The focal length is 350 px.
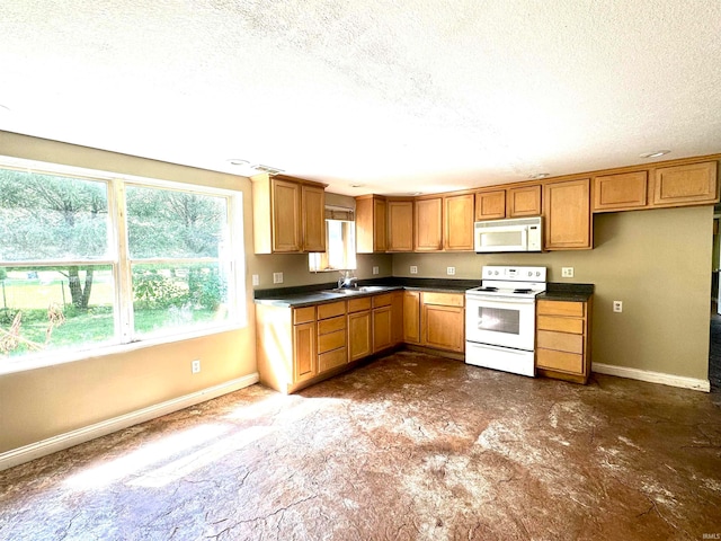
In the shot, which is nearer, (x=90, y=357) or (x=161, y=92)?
(x=161, y=92)

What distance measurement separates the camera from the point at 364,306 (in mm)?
4246

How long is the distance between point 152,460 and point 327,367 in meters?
1.78

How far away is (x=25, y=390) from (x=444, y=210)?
456 cm

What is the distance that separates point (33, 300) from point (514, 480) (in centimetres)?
346

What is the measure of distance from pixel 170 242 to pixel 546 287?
4220 millimetres

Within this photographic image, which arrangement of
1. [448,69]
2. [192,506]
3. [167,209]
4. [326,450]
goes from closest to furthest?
1. [448,69]
2. [192,506]
3. [326,450]
4. [167,209]

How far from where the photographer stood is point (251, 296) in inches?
149

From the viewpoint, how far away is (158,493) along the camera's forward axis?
2031mm

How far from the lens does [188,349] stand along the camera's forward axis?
3246mm

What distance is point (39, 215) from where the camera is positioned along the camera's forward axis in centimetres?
249

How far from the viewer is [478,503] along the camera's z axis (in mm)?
1911

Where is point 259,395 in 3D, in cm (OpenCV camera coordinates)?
(-102, 126, 349)

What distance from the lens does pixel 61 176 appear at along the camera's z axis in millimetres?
2594

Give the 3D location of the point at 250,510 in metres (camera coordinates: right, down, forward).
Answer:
(-0.60, 1.31, 1.89)

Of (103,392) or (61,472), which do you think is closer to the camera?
(61,472)

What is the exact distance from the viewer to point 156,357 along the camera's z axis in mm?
3020

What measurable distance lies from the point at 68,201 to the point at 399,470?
10.1ft

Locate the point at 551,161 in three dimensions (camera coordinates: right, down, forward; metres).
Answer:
(1.79, -1.02, 3.25)

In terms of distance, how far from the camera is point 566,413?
117 inches

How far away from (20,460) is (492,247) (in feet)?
15.5

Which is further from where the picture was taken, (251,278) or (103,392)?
(251,278)

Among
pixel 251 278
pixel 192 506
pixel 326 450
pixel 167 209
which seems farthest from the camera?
pixel 251 278
